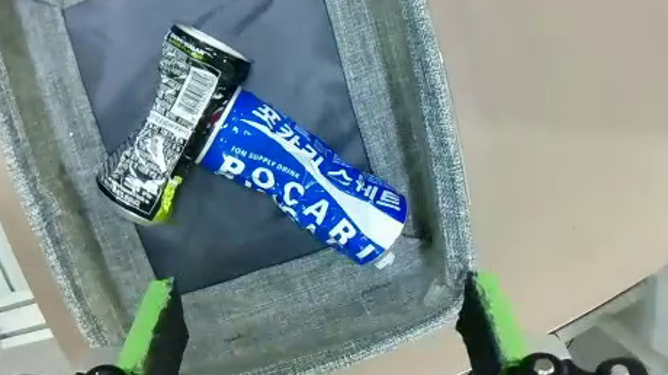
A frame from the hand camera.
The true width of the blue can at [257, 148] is 1.8 in.
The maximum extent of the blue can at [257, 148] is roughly 4.9 in.
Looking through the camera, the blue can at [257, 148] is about 11.4 in away.
